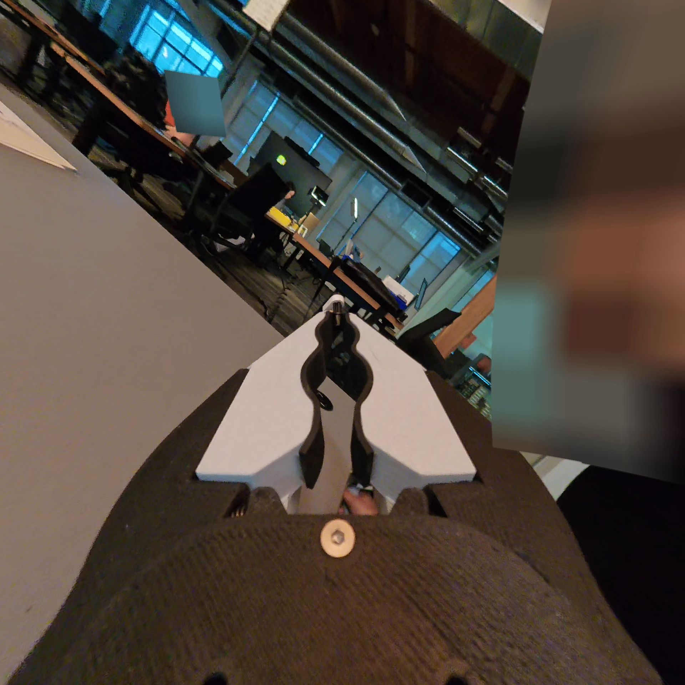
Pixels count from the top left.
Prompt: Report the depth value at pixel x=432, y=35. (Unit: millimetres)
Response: Measured from the camera, pixel x=432, y=35 is 3029 mm away.

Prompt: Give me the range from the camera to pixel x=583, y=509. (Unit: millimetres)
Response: Pixel x=583, y=509 is at a depth of 238 mm.

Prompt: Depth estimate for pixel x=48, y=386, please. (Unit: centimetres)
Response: From where the picture was taken, pixel x=48, y=386 is about 14.1 cm away.

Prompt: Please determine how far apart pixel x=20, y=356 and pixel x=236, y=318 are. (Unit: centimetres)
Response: Pixel x=20, y=356 and pixel x=236, y=318 sit about 21.9 cm from each other.

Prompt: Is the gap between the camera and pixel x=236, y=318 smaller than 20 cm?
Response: no

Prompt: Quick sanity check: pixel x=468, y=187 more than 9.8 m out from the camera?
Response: no

